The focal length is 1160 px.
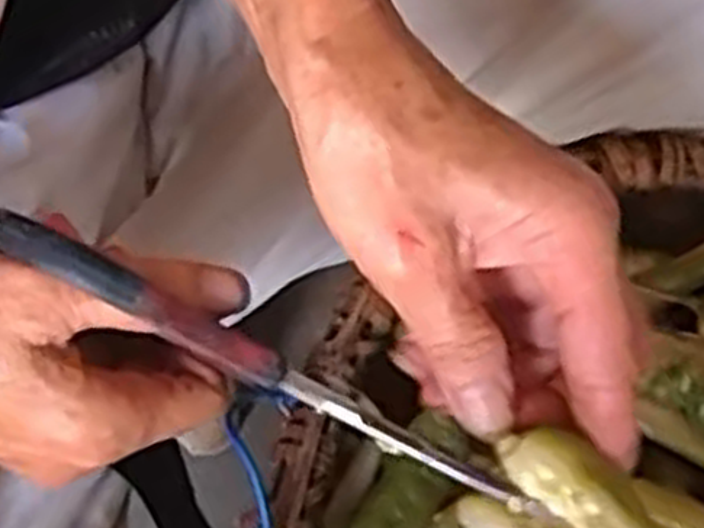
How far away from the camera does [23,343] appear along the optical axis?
1.041 feet

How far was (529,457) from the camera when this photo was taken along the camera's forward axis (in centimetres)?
32.3

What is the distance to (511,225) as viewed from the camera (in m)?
0.311

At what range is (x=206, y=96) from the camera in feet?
1.678

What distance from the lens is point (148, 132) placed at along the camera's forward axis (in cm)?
51.5

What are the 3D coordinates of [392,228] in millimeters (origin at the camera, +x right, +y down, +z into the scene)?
(10, -9, 307)

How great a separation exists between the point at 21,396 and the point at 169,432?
0.049 m

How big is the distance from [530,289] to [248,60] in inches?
8.42

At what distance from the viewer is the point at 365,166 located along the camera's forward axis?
0.308 meters

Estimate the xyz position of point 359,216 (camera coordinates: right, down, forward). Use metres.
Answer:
(0.001, -0.013, 0.312)

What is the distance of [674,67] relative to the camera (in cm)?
47.1

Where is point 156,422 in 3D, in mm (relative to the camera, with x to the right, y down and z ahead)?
(-59, 48, 343)

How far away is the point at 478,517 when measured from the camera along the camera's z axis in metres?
0.325

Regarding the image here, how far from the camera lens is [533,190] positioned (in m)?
0.309
